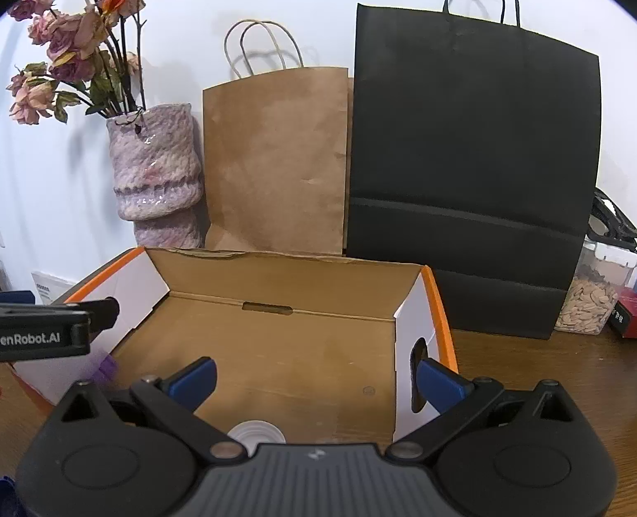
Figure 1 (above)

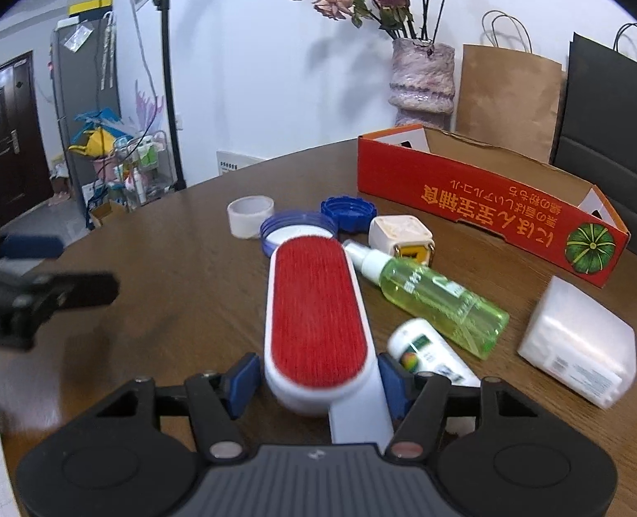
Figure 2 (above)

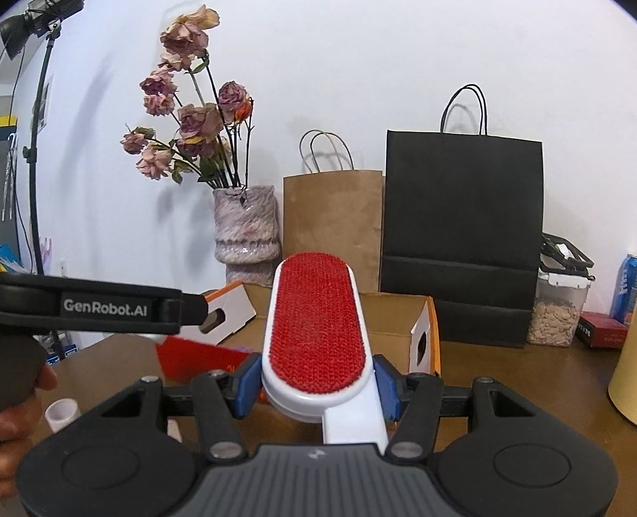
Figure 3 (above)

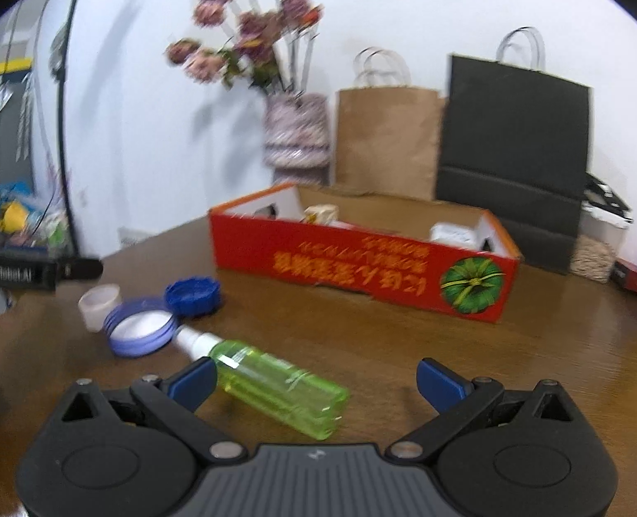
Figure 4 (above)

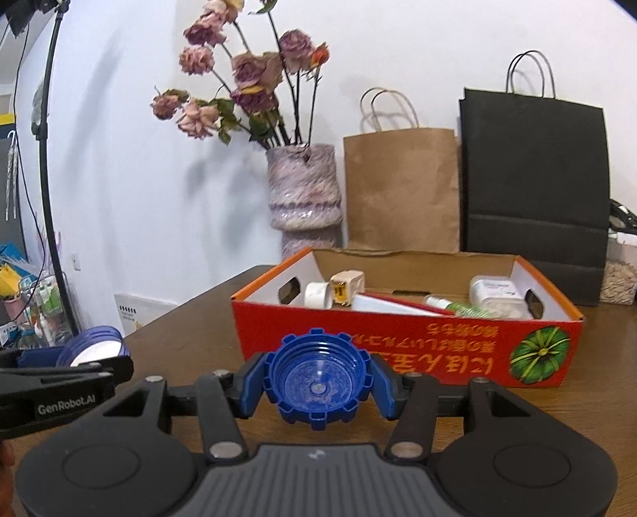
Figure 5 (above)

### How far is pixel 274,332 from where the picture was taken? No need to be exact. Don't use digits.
Two hundred seventy-four millimetres.

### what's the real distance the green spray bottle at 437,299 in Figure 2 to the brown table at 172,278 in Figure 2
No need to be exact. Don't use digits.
Two hundred millimetres.

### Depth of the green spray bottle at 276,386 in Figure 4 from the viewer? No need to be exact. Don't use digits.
One hundred forty-seven millimetres.

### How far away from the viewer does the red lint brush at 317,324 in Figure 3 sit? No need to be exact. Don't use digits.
One hundred forty-three millimetres.

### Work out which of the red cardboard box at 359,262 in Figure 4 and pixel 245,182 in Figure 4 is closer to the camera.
The red cardboard box at 359,262 in Figure 4.

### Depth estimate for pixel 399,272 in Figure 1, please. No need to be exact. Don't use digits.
Two hundred eighty-nine millimetres.

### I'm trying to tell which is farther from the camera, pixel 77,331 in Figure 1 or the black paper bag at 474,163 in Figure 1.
The black paper bag at 474,163 in Figure 1.

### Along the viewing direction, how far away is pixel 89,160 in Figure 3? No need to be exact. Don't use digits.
Nine hundred thirty-five millimetres.

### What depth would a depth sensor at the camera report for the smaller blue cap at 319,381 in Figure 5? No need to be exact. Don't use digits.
One hundred thirty-two millimetres.

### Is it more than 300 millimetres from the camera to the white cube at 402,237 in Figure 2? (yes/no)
No.

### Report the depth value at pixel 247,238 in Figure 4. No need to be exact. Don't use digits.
Three hundred twenty-six millimetres.

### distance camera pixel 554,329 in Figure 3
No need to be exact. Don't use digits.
Three hundred eighty-four millimetres.

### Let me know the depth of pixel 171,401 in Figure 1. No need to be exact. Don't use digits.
Seventy millimetres.

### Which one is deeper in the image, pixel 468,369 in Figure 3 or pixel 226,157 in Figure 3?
Pixel 226,157 in Figure 3.

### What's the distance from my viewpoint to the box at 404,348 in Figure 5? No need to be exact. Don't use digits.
Two hundred thirty-nine millimetres.

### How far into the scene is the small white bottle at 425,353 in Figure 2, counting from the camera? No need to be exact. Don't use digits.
One hundred thirty-seven millimetres.

